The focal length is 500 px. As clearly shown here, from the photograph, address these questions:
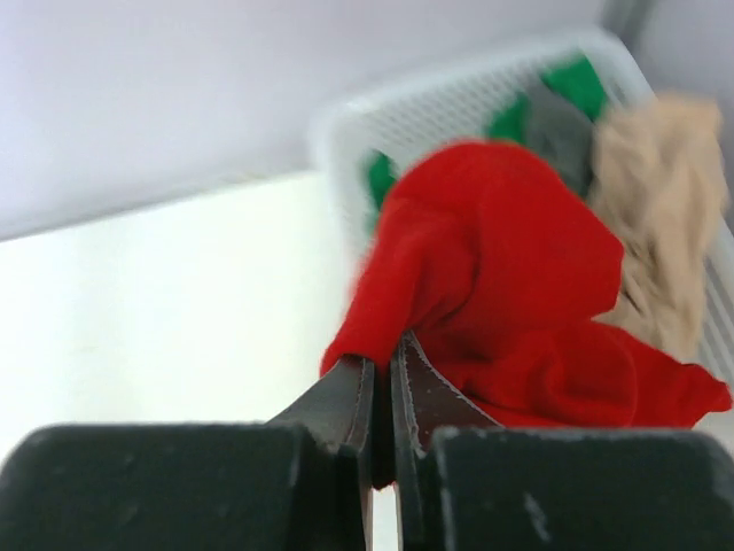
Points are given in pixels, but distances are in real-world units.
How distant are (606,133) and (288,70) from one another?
261 millimetres

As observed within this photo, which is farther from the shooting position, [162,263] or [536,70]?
[162,263]

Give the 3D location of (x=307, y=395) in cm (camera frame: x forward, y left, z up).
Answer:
(9.2, 1.1, -2.2)

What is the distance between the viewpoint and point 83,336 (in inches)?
20.11

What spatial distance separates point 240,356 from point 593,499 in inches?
18.45

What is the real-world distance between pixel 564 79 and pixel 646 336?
0.727ft

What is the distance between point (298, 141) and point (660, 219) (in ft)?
1.117

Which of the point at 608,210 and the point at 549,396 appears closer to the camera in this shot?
the point at 549,396

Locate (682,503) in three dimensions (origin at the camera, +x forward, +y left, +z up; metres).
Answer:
(0.030, -0.020, -0.014)

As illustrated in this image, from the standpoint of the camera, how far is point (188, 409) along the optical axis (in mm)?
467

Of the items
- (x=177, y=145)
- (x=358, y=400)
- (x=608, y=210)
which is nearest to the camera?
(x=358, y=400)

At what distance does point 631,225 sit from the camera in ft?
1.081

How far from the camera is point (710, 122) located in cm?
30.5

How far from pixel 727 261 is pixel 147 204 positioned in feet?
1.762

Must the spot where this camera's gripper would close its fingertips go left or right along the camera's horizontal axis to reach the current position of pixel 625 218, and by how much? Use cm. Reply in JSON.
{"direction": "right", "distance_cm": 17.4}

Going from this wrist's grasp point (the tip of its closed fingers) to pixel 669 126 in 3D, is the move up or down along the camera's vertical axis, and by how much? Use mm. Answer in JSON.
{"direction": "up", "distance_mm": 116}

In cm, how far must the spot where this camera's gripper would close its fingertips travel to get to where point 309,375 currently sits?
32.2

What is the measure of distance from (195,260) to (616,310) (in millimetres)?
396

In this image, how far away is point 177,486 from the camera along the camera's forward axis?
1.27 inches

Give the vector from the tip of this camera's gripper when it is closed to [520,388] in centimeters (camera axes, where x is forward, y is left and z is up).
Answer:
(0.7, -4.3, -1.8)

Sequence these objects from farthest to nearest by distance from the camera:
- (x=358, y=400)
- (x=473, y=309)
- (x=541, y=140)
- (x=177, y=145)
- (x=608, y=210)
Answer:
(x=177, y=145)
(x=541, y=140)
(x=608, y=210)
(x=473, y=309)
(x=358, y=400)

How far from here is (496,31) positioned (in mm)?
418

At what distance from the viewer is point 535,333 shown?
158 mm

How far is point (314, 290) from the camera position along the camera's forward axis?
1.585ft

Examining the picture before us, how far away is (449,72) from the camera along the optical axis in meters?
0.414

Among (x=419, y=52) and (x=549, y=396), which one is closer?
(x=549, y=396)

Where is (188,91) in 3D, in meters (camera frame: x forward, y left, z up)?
(0.425, 0.150, 0.156)
